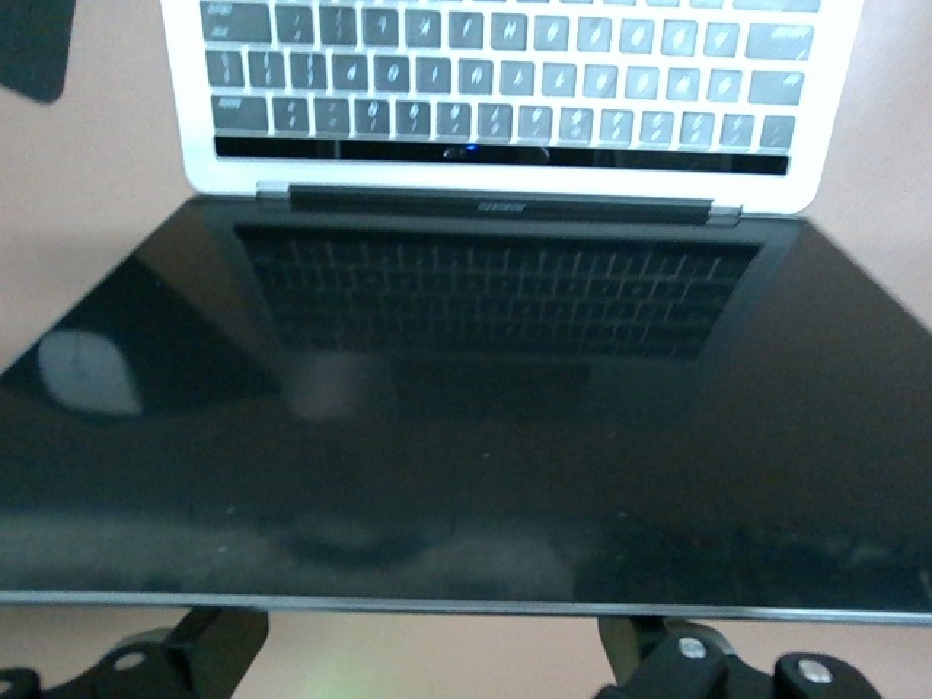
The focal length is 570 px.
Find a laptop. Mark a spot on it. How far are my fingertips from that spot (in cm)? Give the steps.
Where the fingertips would meet: at (435, 568), depth ≈ 16.4 cm
Laptop: at (503, 108), depth ≈ 25.7 cm
Forward = object depth - fingertip depth = 25.7 - 16.4 = 9.3 cm
Right of the fingertips ≈ 2.5 cm
Down from the fingertips ≈ -17.5 cm
Distance = √(forward² + right² + down²) = √(9.3² + 2.5² + (-17.5)²) = 20.0 cm
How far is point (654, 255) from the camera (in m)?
0.237
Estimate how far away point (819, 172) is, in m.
0.266
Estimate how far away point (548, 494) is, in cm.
13.6
